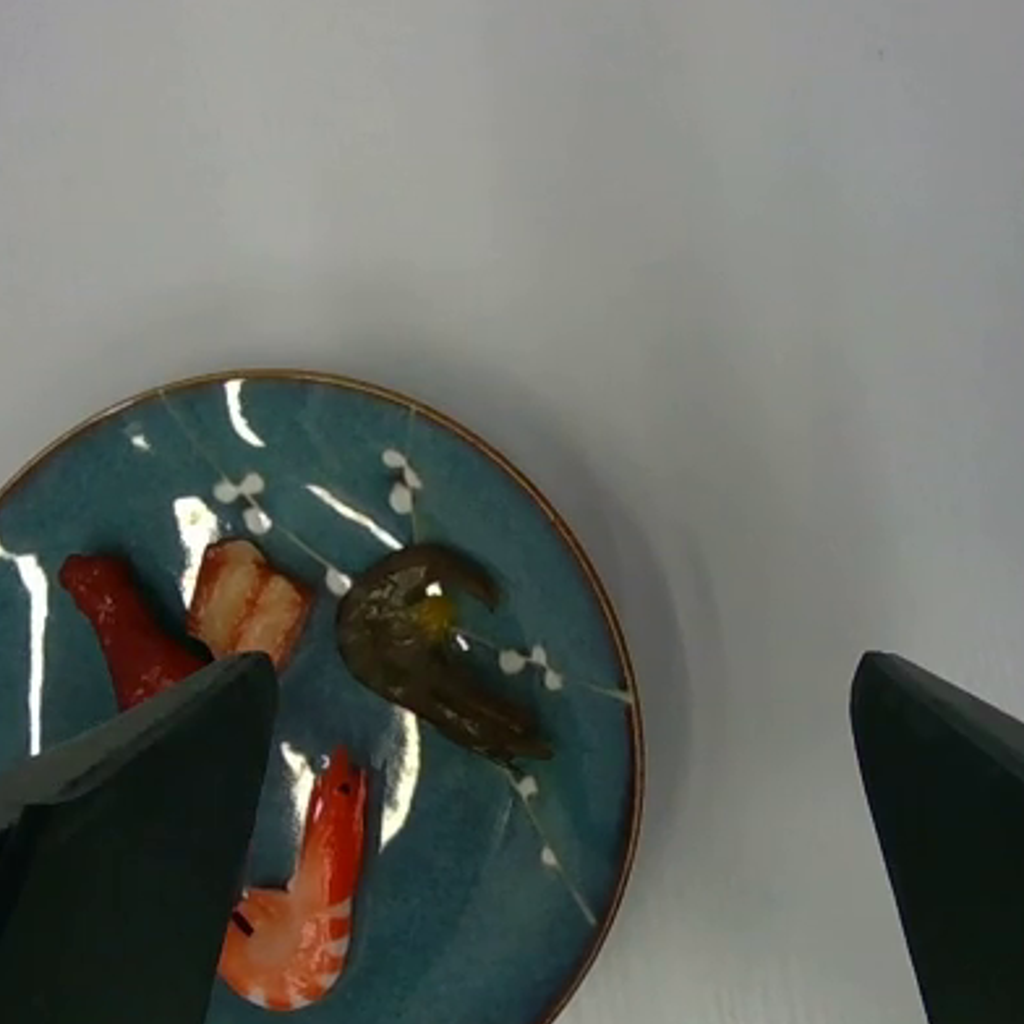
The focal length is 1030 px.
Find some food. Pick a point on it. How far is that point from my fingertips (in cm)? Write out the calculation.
Where the fingertips would meet: pixel (560, 680), depth: about 14.9 cm
Food: pixel (427, 654), depth: about 28.8 cm
Forward = object depth - fingertip depth = 28.8 - 14.9 = 13.9 cm
Right of the fingertips: about -3.9 cm
Down from the fingertips: about 1.1 cm
Distance = sqrt(forward^2 + right^2 + down^2) = sqrt(13.9^2 + (-3.9)^2 + 1.1^2) = 14.5 cm
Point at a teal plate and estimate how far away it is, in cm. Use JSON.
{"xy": [484, 876], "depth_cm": 28.6}
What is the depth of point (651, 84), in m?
0.31
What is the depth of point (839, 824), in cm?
28.9
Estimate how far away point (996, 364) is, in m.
0.29
